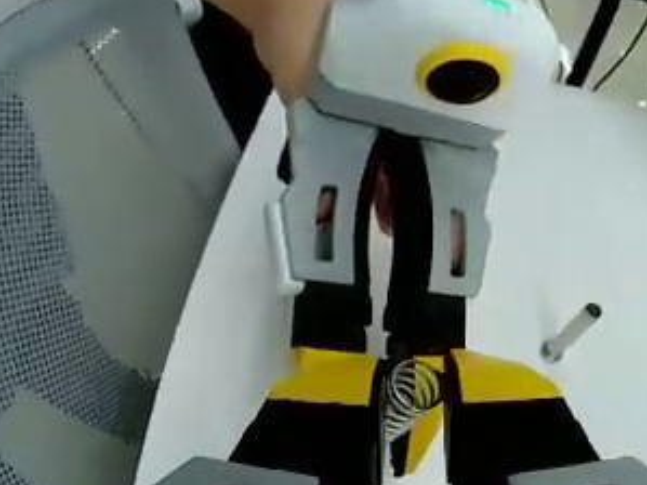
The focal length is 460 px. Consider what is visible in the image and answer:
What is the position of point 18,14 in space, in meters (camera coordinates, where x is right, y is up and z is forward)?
(-0.165, 0.104, 0.177)

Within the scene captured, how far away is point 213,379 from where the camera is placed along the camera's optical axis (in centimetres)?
24.9

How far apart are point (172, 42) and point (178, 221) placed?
0.12 meters

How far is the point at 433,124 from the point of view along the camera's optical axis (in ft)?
0.48

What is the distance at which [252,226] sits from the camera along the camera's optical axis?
0.32 meters

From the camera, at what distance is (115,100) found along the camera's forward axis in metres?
0.26

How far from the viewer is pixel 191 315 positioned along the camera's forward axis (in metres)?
0.27

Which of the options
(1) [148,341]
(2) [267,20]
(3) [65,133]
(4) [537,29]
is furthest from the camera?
(1) [148,341]

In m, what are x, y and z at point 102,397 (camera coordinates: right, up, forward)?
(-0.139, -0.101, 0.251)

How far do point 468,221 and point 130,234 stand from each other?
0.699ft

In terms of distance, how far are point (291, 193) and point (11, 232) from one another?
6.69 inches

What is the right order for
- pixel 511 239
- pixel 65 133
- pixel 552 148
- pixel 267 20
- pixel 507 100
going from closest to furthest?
pixel 507 100, pixel 267 20, pixel 65 133, pixel 511 239, pixel 552 148

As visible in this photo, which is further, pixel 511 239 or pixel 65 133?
pixel 511 239

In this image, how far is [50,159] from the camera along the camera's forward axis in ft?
0.73

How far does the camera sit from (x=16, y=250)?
20.9 centimetres

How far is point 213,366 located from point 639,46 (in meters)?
3.37

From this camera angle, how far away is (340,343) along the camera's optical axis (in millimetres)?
145

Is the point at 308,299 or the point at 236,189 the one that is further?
the point at 236,189

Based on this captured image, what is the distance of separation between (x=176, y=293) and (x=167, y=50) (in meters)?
0.17

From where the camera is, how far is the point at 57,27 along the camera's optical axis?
0.20 m

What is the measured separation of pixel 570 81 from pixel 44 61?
2.677ft

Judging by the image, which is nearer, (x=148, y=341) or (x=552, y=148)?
(x=148, y=341)

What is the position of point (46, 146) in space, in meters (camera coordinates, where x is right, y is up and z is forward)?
(-0.157, 0.044, 0.219)
